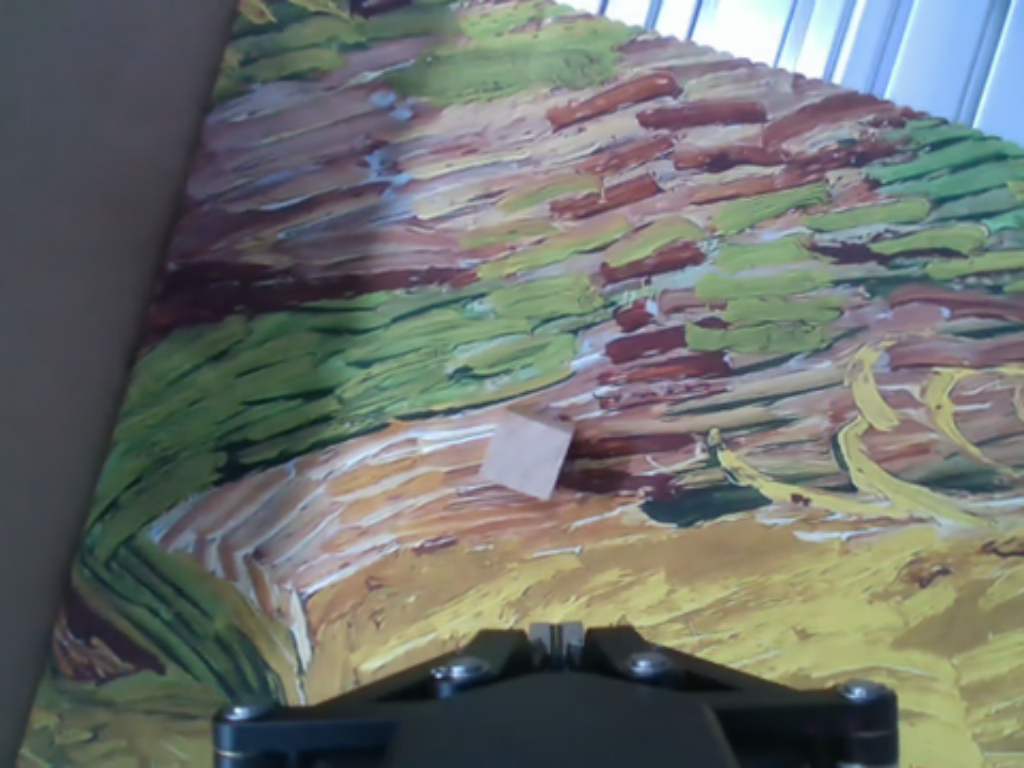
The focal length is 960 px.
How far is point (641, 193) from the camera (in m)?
0.42
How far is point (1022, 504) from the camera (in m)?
0.41
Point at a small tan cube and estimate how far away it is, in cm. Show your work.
Pixel: (528, 451)
Endpoints: (514, 490), (539, 415)
Apparent size = √((539 - 514)² + (490 - 415)²) = 79 px
True size ≈ 3.2 cm
Distance = focal length × true size / apparent size = 960 × 3.2 / 79 = 38.9 cm
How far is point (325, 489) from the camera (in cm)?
42.6
